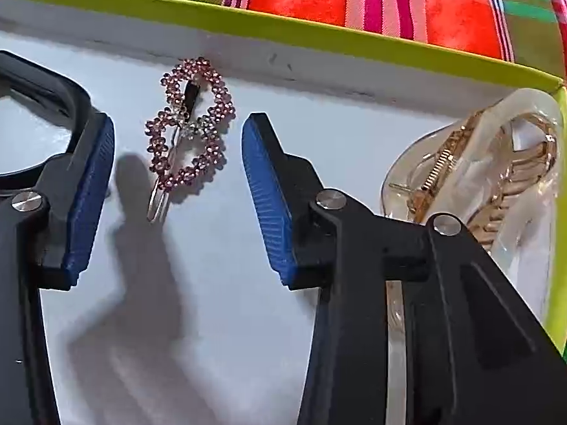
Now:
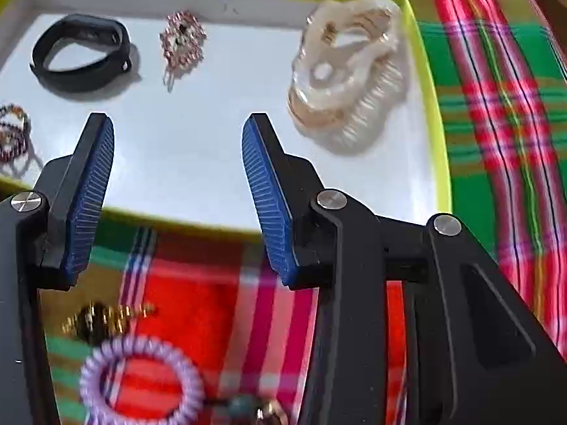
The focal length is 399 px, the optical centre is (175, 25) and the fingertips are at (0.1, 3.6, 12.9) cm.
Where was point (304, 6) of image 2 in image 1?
[408, 77]
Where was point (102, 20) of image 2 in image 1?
[41, 73]
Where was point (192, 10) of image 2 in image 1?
[213, 57]
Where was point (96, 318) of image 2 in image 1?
out of view
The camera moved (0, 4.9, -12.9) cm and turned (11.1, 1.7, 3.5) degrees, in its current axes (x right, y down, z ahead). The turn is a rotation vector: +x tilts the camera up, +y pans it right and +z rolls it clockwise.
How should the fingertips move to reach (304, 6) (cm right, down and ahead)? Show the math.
Same point in image 1: (408, 77)
Lens distortion: noticeable, but triangulation still works here
With the camera's turn undone = (408, 77) rotated by (-11.1, -1.7, -3.5) degrees = (407, 142)
Disparity in y = 142 − 6 = 136 px
Pixels from centre = 142 − 25 = 117 px
Depth = (focal length × move down − pixels from centre × move ahead) ÷ disparity = (399 × 4.9 − 117 × (-12.9)) ÷ 136 = (1955.1 − (-1509.3)) ÷ 136 = 3464.4 ÷ 136 = 25.5 cm
Right of the camera ≈ 8.5 cm
Down from the camera ≈ -1.2 cm
Offset = (right, down, depth) − fingertips = (8.5, -1.2, 25.5) − (0.1, 3.6, 12.9) = (8.4, -4.8, 12.6) cm
Between the fingers? no
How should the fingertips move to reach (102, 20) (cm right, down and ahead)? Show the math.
Same point in image 1: (41, 73)
Lens distortion: small
With the camera's turn undone = (41, 73) rotated by (-11.1, -1.7, -3.5) degrees = (27, 164)
Disparity in y = 164 − 20 = 144 px
Pixels from centre = 164 − 25 = 139 px
Depth = (focal length × move down − pixels from centre × move ahead) ÷ disparity = (399 × 4.9 − 139 × (-12.9)) ÷ 144 = (1955.1 − (-1793.1)) ÷ 144 = 3748.2 ÷ 144 = 26.0 cm
Right of the camera = (x − centre x) × depth ÷ focal length = (102 − 175) × 26.0 ÷ 399 = -4.8 cm
Down from the camera = (y − centre y) × depth ÷ focal length = (20 − 25) × 26.0 ÷ 399 = -0.3 cm
Offset = (right, down, depth) − fingertips = (-4.8, -0.3, 26.0) − (0.1, 3.6, 12.9) = (-4.9, -3.9, 13.1) cm
Between the fingers? no
